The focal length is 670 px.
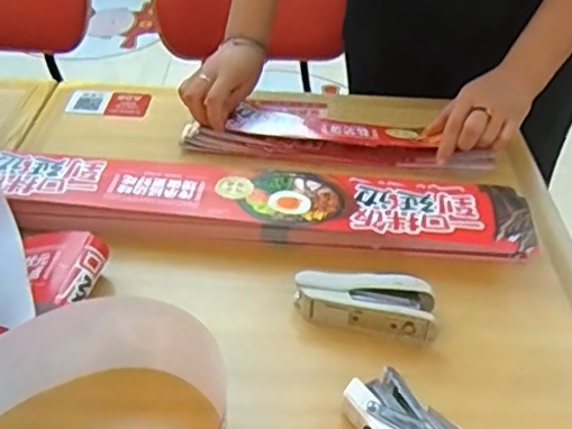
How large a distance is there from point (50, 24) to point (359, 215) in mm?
1122

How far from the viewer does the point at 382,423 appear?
1.545 feet

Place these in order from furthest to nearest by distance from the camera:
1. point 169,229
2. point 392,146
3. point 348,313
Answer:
point 392,146, point 169,229, point 348,313

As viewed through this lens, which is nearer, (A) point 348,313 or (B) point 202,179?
(A) point 348,313

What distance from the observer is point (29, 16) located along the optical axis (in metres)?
1.44

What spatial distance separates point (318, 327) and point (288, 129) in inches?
11.21

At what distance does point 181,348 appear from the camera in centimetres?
50.3

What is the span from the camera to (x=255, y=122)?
0.78m

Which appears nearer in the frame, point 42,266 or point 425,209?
point 42,266

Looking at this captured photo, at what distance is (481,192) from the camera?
67.1 cm

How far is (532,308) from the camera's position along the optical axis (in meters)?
0.59

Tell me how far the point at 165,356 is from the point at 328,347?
0.446ft

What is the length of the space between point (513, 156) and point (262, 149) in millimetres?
282

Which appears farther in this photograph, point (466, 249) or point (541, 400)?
point (466, 249)

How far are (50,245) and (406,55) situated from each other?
59.7 centimetres

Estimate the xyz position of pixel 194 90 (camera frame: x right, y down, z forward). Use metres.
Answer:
(-0.101, -0.138, 0.743)

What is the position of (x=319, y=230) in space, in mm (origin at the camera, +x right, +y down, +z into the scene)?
(31, 15, 625)

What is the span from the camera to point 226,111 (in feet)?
2.43

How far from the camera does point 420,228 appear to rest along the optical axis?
0.62 metres

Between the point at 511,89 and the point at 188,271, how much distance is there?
1.344ft

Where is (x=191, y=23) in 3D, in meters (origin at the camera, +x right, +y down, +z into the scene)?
(-0.178, -0.361, 1.257)

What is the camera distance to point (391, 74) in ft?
3.23

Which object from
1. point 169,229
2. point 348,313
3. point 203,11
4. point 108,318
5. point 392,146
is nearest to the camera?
point 108,318
